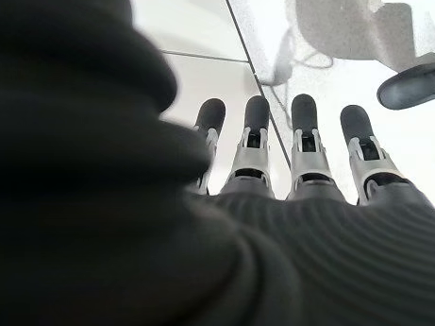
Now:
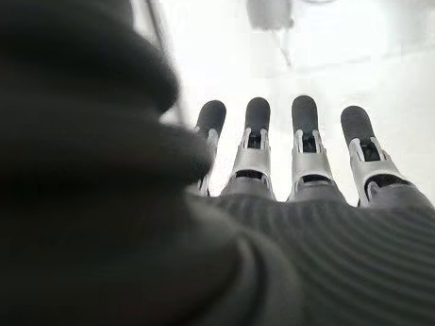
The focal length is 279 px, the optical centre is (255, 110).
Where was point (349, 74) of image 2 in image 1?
out of view
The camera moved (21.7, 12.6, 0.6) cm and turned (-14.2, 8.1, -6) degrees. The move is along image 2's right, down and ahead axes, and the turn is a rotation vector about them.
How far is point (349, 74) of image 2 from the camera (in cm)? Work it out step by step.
In image 1: out of view, so can't triangulate
Depth ≈ 49.4 cm
